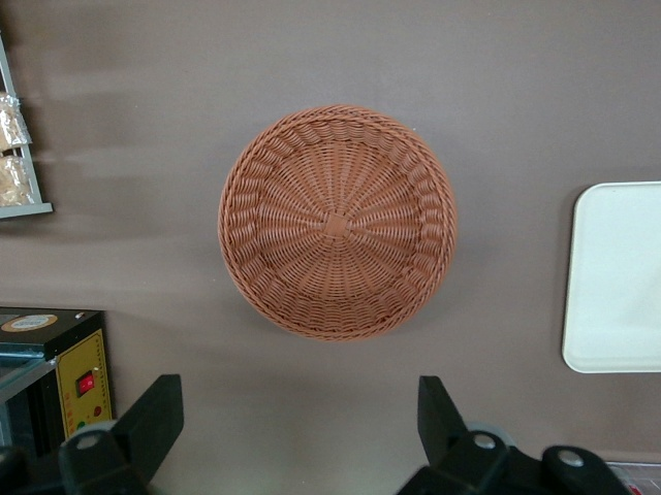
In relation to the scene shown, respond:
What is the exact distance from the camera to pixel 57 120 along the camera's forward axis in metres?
0.537

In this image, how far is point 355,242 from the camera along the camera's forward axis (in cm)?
53.7

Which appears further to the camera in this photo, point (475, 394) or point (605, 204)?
point (475, 394)

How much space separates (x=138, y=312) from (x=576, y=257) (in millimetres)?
623

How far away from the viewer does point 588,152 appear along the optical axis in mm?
510

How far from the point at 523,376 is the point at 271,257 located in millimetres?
401

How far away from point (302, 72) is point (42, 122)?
1.175ft

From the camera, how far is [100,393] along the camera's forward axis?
0.574 meters

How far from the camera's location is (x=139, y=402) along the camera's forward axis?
0.408 ft

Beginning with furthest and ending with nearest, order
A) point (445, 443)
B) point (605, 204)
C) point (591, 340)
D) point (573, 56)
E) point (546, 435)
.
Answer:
point (546, 435) > point (591, 340) > point (605, 204) > point (573, 56) > point (445, 443)

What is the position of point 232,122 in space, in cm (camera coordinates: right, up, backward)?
(-13.2, 17.2, -52.6)

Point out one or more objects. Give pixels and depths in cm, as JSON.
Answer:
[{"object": "basket", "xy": [336, 222], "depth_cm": 53.3}]

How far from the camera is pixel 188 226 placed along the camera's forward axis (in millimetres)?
558

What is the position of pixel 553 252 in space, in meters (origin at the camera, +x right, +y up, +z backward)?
(0.297, 0.001, -0.539)

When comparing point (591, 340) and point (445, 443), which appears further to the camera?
point (591, 340)

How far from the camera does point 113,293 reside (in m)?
0.585

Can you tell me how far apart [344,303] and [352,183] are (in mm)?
164

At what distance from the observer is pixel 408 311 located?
1.669 ft
